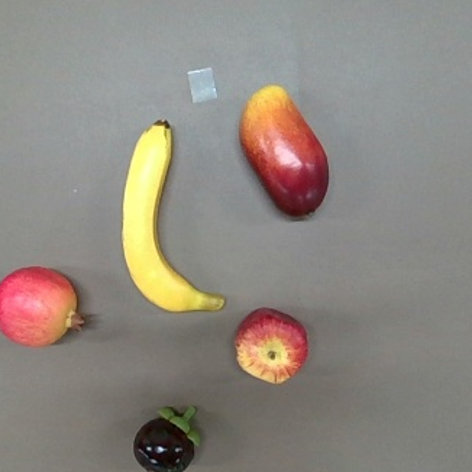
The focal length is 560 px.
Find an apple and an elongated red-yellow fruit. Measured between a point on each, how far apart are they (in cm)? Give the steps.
Apple: pixel (272, 342), depth ≈ 51.5 cm
Elongated red-yellow fruit: pixel (284, 154), depth ≈ 49.0 cm
Offset across the image ≈ 16.7 cm
Depth offset = 51.5 − 49.0 = 2.5 cm
Distance = √(offset across the image² + depth offset²) = √(16.7² + 2.5²) = 16.9 cm
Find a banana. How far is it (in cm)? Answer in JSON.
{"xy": [157, 280], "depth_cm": 53.7}
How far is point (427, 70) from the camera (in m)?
0.525
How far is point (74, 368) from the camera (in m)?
0.591
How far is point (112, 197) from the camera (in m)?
0.559
